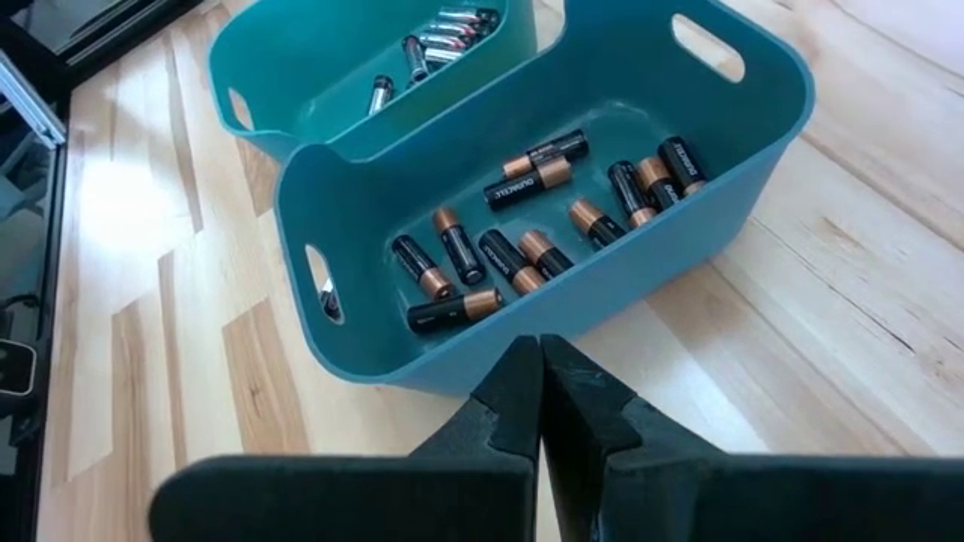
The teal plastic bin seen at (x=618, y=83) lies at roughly 0.273 m from the camera.
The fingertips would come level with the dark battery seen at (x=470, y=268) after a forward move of 0.143 m.
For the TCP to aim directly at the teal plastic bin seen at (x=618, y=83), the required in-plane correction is 0.063 m right and 0.060 m up.
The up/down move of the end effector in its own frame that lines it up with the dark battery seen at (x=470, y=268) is 0.031 m down.
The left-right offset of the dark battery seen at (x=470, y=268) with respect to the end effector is 0.019 m left.
